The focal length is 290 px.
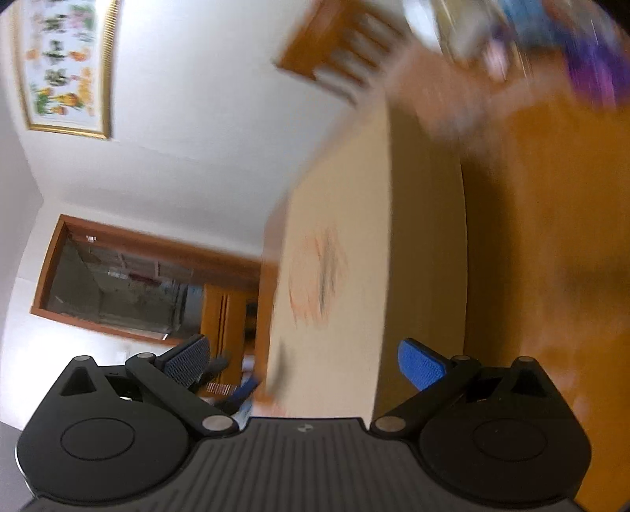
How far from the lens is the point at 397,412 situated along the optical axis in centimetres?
6.1

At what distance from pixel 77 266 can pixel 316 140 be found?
2.578 metres

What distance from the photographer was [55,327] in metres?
1.454

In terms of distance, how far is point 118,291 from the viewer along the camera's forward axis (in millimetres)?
3110

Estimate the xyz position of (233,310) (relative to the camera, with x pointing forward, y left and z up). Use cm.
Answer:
(95.7, 24.0, -13.5)

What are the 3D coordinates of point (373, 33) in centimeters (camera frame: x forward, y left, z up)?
(74.7, -23.6, 81.5)

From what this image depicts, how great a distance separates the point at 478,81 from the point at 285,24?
83.2cm

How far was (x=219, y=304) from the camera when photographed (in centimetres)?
94.2

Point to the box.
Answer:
(338,236)

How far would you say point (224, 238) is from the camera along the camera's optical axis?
224.4 cm

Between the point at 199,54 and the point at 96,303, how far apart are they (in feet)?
10.507

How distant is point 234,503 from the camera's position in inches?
1.37

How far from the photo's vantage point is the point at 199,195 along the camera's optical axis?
171.9 centimetres

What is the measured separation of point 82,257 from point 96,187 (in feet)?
3.810

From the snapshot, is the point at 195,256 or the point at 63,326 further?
the point at 195,256

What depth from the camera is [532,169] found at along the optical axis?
0.200 m

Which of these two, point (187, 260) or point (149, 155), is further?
point (187, 260)

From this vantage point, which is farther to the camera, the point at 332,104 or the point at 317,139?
the point at 317,139
